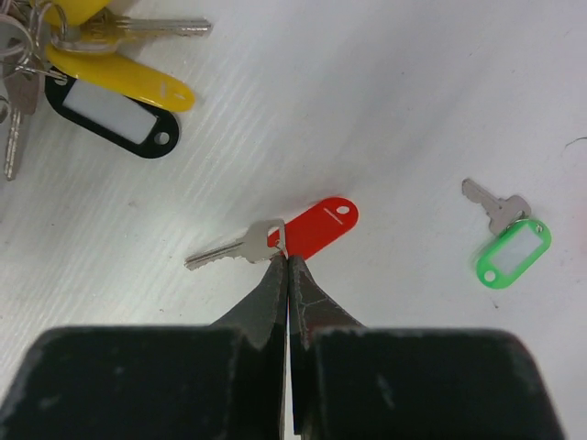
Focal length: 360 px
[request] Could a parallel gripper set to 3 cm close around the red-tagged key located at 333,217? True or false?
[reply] True.
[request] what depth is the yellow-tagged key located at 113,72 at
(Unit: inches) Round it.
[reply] 5 in.
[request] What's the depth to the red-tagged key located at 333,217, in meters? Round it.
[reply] 0.18 m.
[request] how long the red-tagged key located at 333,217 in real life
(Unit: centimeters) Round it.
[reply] 4 cm.
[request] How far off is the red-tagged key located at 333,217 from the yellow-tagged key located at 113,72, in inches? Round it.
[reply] 4 in.
